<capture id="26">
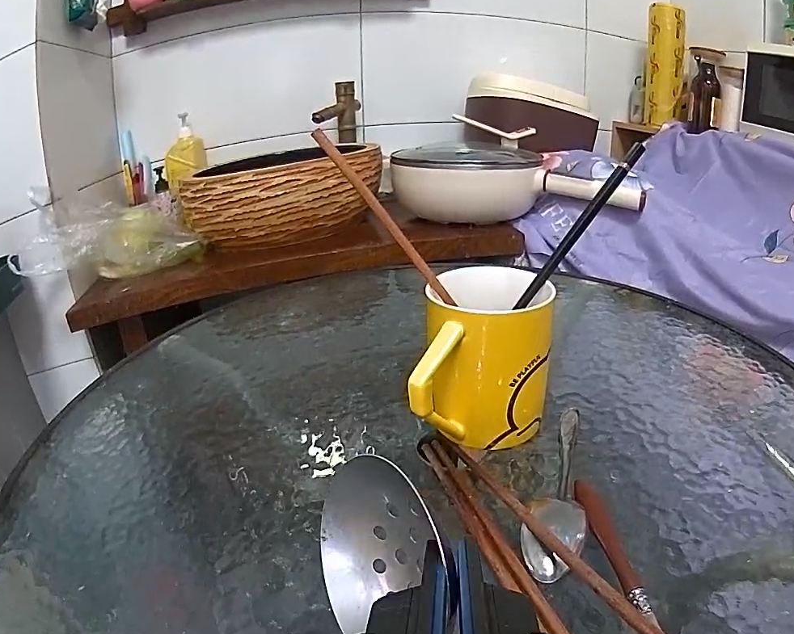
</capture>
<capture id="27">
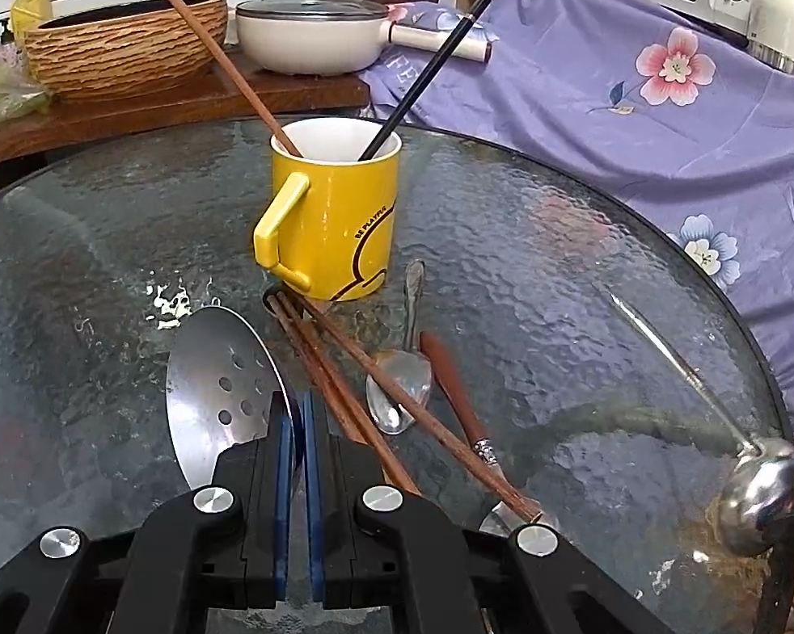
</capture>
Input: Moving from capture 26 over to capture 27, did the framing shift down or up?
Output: Down.
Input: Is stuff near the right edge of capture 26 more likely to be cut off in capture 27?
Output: No.
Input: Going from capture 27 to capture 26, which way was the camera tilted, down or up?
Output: Up.
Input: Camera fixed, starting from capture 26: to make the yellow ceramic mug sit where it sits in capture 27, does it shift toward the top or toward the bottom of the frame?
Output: Toward the top.
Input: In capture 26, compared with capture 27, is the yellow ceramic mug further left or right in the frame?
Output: Right.
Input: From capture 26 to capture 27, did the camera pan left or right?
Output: Right.
